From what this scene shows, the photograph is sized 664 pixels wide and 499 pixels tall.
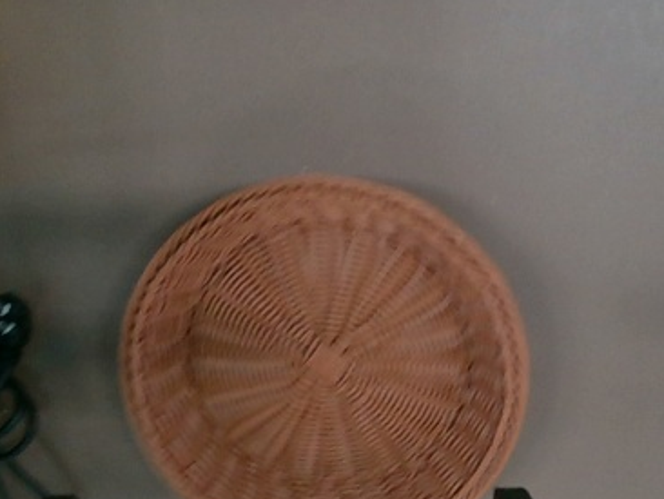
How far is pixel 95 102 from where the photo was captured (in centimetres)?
52.8

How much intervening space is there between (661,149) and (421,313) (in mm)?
209

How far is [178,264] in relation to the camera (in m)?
0.500

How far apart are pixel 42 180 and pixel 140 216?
78 millimetres

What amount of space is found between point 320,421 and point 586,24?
0.353 meters

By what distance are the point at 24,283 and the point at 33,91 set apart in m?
0.149

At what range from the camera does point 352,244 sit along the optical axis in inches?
20.31

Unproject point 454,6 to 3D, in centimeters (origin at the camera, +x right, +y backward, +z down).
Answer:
(8.5, -48.5, -16.8)

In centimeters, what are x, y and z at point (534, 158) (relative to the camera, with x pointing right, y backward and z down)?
(14.7, -50.3, -6.6)

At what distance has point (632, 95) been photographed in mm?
485

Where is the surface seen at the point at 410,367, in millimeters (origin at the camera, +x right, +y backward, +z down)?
(61, -534, 90)

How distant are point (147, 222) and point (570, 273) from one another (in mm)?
322

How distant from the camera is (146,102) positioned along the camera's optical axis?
52.4 centimetres

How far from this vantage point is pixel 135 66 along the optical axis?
0.519 metres

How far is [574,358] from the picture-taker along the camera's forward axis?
0.533m

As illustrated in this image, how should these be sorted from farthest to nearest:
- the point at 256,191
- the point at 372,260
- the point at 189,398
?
the point at 189,398 → the point at 372,260 → the point at 256,191

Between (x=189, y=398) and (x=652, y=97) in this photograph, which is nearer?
(x=652, y=97)

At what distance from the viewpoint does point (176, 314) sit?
53.1 centimetres

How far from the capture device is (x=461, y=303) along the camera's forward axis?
50.6cm

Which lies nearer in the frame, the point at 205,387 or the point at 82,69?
the point at 82,69

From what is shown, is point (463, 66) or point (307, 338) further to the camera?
point (307, 338)

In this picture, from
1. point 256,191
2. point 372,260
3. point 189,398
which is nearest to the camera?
point 256,191

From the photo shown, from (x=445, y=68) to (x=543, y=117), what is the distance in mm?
78
